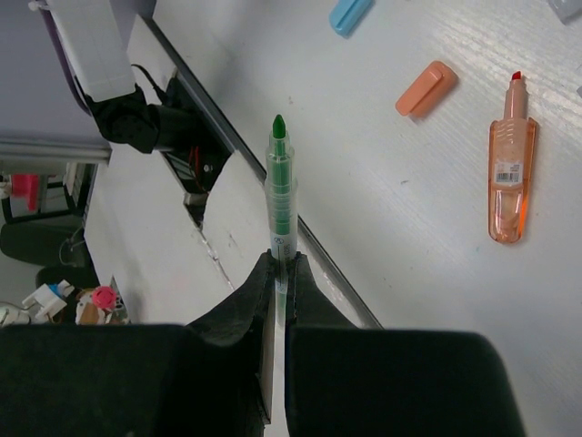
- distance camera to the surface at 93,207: 89 centimeters
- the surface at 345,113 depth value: 34 centimeters
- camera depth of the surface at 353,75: 33 centimeters
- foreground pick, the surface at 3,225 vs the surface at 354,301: the surface at 354,301
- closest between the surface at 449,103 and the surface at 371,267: the surface at 449,103
